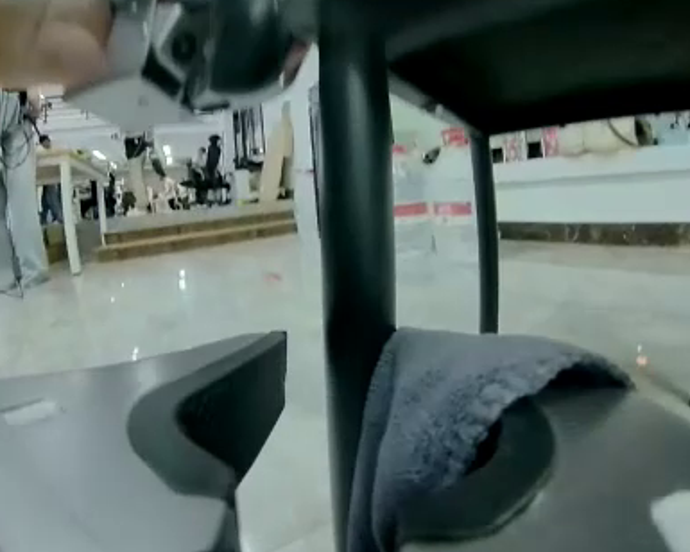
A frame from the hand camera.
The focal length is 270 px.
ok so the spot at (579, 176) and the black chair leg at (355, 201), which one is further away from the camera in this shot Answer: The spot at (579, 176) is more distant.
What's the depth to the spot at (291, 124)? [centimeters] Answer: 307.8 centimeters, roughly.
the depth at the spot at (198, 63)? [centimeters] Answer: Roughly 10.4 centimeters.
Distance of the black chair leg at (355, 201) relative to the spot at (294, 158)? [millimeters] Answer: Looks like 3480 millimeters.
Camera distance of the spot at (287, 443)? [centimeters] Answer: The camera is 36.4 centimeters from the spot at (287, 443).
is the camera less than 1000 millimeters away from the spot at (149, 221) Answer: no
